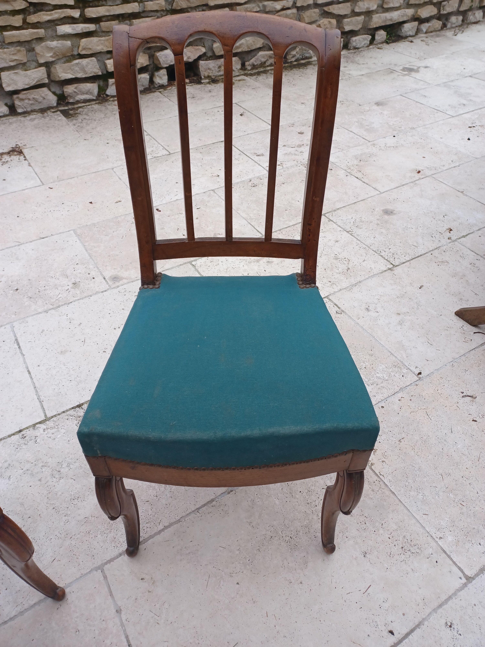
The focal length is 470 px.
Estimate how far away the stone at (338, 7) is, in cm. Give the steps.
Opposite edges: (323, 9), (350, 6)
True span ~ 19.2 cm
Apparent span = sqrt((350 - 323)**2 + (9 - 6)**2) = 27 px
Distance from the camera = focal length * true span / apparent span = 470 * 19.2 / 27 = 334.2 cm
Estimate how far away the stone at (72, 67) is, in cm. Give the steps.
Opposite edges: (50, 72), (98, 65)
True span ~ 28.3 cm
Apparent span = sqrt((98 - 50)**2 + (72 - 65)**2) = 49 px
Distance from the camera = focal length * true span / apparent span = 470 * 28.3 / 49 = 271.4 cm
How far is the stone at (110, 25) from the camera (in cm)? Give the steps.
Opposite edges: (99, 25), (119, 23)
True span ~ 10.8 cm
Apparent span = sqrt((119 - 99)**2 + (25 - 23)**2) = 20 px
Distance from the camera = focal length * true span / apparent span = 470 * 10.8 / 20 = 253.8 cm
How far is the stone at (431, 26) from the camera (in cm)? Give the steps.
Opposite edges: (417, 29), (442, 23)
True span ~ 20.9 cm
Apparent span = sqrt((442 - 417)**2 + (29 - 23)**2) = 26 px
Distance from the camera = focal length * true span / apparent span = 470 * 20.9 / 26 = 377.8 cm
